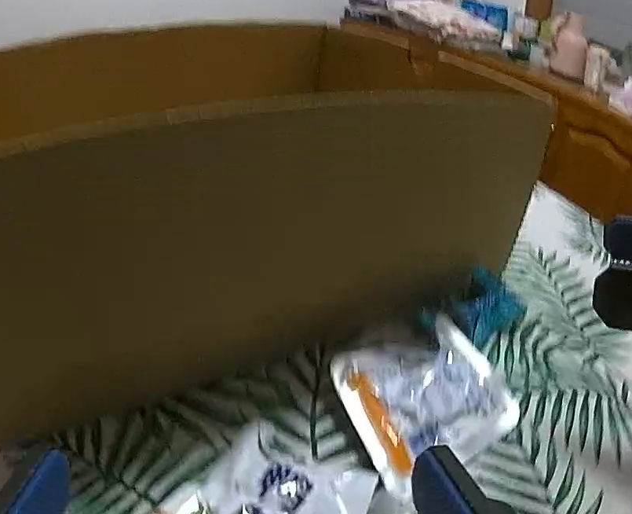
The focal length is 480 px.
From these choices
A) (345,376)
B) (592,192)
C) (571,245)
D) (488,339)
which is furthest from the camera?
(592,192)

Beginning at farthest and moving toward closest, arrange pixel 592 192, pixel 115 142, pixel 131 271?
pixel 592 192 > pixel 131 271 > pixel 115 142

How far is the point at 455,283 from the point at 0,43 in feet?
6.077

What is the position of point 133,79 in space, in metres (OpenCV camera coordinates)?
(-0.130, -0.136, 0.325)

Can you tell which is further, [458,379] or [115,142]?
[458,379]

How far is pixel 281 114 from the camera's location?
14.6cm

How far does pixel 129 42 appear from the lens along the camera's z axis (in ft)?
1.015

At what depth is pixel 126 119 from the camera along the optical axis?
1.101ft

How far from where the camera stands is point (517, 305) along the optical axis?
257 mm

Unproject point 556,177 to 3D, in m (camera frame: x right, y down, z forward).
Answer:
(0.778, -0.273, 1.407)

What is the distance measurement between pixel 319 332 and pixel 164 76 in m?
0.236

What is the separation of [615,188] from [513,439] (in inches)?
52.44

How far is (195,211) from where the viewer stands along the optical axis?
0.487 ft

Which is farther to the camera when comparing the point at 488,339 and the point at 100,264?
the point at 488,339

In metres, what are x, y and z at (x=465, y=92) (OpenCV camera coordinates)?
(0.099, -0.108, 0.293)

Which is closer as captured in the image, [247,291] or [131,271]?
[131,271]

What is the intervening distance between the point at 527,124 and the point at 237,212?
0.163 metres

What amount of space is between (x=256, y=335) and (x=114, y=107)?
230mm

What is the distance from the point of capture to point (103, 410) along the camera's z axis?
175 millimetres

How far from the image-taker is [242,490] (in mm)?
142

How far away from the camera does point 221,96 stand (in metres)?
0.372

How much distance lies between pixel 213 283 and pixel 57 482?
93mm

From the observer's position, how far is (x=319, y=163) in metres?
0.166
